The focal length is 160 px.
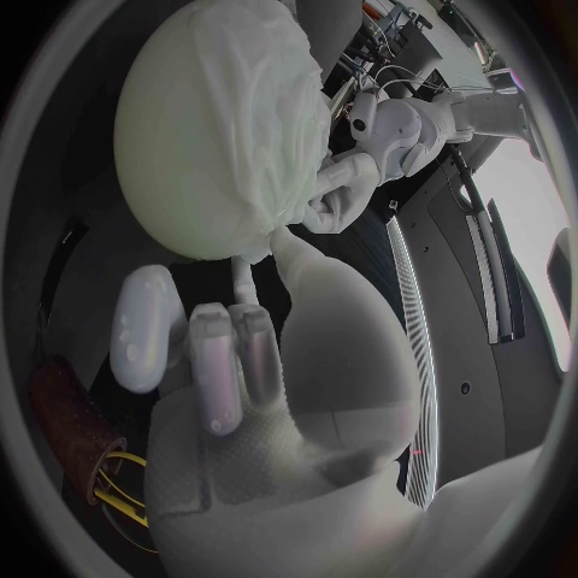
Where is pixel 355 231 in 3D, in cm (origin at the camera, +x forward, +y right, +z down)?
(146.3, 69.8, -44.8)

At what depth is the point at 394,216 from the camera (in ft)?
7.660

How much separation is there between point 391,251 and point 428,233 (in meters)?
0.575

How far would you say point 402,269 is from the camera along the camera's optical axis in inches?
69.20

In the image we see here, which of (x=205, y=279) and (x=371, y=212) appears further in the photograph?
(x=371, y=212)

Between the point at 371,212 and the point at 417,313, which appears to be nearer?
the point at 417,313

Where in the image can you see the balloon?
[211,145]

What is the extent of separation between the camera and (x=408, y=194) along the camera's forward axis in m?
2.036

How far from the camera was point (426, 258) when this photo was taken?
56.94 inches

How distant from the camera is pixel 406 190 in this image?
6.651 ft

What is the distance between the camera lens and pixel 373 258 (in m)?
1.482

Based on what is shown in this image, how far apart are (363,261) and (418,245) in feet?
3.676

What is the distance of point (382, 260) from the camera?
5.282ft

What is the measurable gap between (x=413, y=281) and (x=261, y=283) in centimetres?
178.6

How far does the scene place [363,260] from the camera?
1314 mm

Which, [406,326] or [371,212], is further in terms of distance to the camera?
[371,212]

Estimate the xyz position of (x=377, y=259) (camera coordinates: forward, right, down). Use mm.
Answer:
(1526, 973, -246)

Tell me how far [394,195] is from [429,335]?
6.464 feet
